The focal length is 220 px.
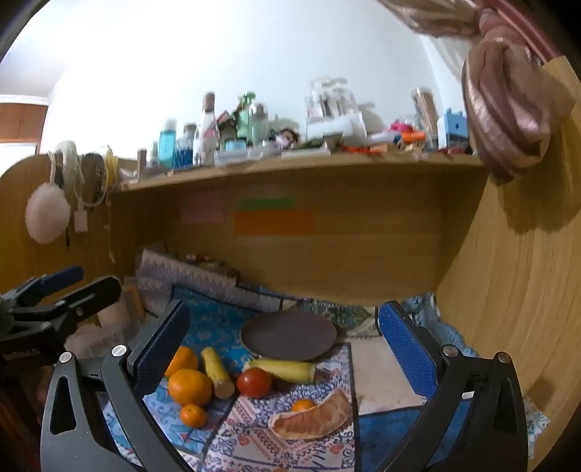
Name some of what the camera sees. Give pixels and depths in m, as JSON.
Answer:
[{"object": "tomato", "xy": [254, 382], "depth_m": 0.261}, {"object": "grapefruit wedge", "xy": [312, 419], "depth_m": 0.193}]

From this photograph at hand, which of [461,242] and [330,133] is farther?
[461,242]

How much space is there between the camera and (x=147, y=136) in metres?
0.62

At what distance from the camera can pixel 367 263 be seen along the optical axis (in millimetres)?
498

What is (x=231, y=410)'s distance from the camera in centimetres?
23.6

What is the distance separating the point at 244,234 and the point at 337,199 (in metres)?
0.24

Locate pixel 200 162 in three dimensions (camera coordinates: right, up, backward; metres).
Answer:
(-0.148, 0.139, -0.360)

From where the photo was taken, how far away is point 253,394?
0.26 metres

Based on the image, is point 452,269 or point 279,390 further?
point 452,269

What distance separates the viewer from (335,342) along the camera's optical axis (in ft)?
1.33

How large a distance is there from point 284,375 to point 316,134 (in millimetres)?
374

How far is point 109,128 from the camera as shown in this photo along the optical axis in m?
0.67

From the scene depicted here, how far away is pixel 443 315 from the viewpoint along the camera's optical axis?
1.244ft

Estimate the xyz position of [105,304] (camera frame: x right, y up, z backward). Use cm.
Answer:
(-11.3, -4.0, -10.5)

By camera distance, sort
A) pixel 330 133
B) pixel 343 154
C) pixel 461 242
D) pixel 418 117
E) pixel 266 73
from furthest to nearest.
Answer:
1. pixel 266 73
2. pixel 418 117
3. pixel 461 242
4. pixel 330 133
5. pixel 343 154

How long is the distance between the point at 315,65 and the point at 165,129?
0.42 m

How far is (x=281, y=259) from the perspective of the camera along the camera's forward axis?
1.805 feet

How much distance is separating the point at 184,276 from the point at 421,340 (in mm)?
462
